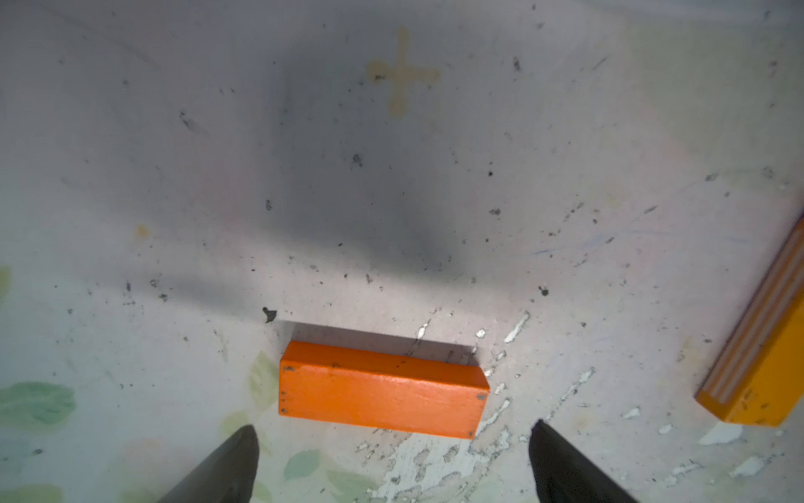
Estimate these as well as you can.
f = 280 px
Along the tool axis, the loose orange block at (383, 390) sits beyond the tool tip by 24 millimetres.
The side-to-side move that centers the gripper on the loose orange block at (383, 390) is 4 millimetres to the left.
